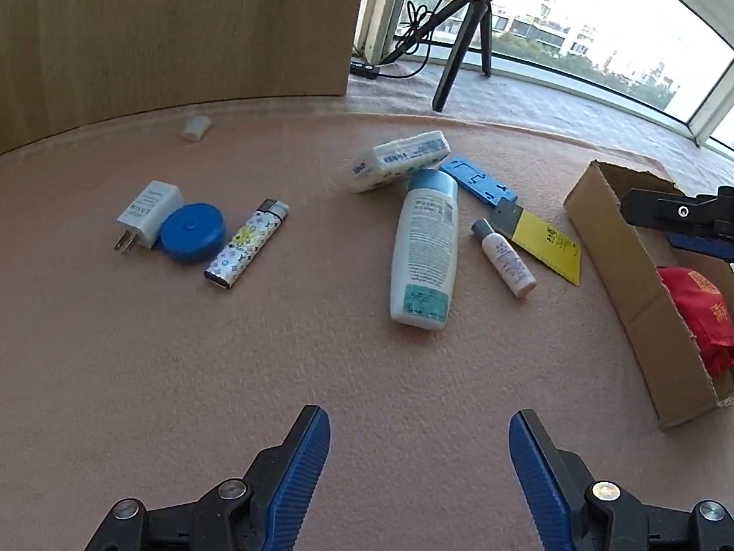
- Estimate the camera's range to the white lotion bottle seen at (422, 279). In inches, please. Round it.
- About 10 in.
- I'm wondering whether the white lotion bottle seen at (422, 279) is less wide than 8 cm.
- Yes.
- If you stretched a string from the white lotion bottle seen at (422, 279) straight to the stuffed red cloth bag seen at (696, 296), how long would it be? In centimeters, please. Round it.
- About 27 cm.
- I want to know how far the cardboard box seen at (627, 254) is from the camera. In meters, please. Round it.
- About 0.29 m.
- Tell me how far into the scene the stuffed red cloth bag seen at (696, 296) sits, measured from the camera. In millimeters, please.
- About 301 mm.
